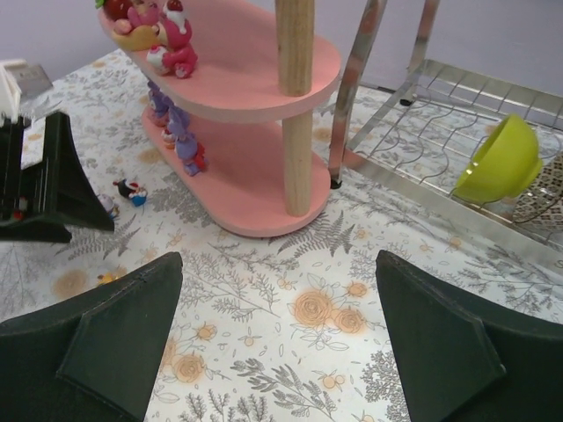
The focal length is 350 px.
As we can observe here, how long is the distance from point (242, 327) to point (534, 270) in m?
0.34

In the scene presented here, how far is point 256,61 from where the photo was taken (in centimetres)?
34.9

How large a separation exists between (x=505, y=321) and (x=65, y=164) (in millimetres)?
349

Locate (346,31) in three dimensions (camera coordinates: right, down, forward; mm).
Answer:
(126, -359, 670)

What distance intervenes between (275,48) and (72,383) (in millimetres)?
364

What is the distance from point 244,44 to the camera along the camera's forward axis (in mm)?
375

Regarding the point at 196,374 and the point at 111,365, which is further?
the point at 196,374

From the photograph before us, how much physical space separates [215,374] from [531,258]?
0.36m

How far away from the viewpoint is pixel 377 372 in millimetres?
335

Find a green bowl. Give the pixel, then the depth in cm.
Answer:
(501,163), 36.5 cm

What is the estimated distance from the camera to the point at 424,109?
0.62 metres

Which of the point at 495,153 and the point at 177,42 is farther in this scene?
the point at 495,153

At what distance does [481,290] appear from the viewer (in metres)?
0.39

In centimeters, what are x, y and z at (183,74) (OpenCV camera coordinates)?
(-9.3, -13.3, 32.5)

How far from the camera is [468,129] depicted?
0.58 meters

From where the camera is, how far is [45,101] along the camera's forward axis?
0.69 meters

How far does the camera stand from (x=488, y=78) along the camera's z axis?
0.54 metres

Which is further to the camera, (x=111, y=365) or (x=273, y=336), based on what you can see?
(x=273, y=336)
